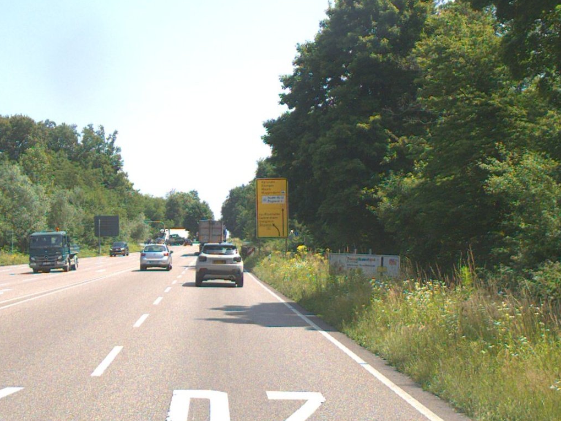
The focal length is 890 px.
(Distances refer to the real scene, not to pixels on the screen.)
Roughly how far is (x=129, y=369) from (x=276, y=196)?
158ft

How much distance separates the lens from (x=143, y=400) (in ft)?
28.3

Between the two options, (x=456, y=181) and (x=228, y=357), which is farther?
(x=456, y=181)

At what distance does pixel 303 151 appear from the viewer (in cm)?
5499

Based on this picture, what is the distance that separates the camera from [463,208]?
34.9 metres

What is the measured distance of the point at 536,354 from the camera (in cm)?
933

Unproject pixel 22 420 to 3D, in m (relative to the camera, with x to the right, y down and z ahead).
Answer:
(-2.23, 1.73, 7.54)

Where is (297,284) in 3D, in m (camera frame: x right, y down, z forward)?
(0.47, 2.04, 25.81)

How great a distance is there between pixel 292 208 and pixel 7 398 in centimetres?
5101

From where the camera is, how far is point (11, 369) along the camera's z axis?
33.8 ft

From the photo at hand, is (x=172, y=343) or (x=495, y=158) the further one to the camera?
(x=495, y=158)

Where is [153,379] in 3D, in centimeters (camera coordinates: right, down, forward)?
(-143, 180, 985)

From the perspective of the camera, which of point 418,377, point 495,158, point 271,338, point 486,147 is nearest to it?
point 418,377

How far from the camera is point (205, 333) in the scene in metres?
14.9

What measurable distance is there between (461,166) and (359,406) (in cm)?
2983

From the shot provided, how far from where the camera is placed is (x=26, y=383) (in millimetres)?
9366

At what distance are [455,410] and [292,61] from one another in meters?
53.6

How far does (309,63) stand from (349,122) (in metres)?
5.11

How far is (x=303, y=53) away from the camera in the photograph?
2403 inches

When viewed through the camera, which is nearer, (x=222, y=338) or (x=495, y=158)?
(x=222, y=338)

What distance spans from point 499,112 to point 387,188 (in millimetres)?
11180

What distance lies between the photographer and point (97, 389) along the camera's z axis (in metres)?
9.11

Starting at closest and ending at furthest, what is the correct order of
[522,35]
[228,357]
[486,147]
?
1. [228,357]
2. [522,35]
3. [486,147]
